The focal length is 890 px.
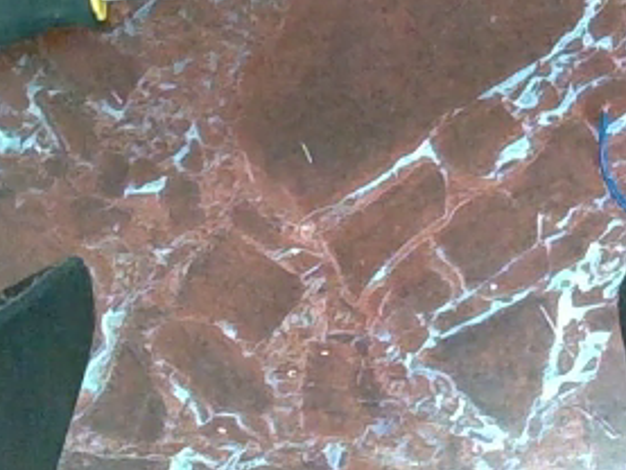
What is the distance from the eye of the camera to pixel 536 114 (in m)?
0.281

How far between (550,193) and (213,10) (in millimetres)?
126

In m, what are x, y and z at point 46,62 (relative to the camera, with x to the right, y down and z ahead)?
(-0.089, -0.058, 0.297)

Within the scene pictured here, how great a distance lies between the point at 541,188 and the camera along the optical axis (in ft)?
0.924

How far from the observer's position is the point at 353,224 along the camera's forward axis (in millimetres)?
288

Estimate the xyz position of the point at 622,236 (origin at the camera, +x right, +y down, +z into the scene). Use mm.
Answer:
(99, 0, 279)

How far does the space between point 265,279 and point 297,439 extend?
52 mm

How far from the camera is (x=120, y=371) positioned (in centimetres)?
29.6

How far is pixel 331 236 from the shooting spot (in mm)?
289

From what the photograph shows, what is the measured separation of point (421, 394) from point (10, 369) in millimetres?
185

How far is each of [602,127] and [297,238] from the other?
0.105 metres

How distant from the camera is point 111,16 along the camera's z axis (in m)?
0.295

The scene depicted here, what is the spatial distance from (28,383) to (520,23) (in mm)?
208

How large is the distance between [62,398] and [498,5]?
200mm

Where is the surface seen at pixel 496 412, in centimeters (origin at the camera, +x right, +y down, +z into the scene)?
(5.9, 5.6, 28.4)

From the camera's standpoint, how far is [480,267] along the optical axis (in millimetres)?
284

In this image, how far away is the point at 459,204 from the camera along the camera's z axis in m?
0.284

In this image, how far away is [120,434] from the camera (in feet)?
0.973
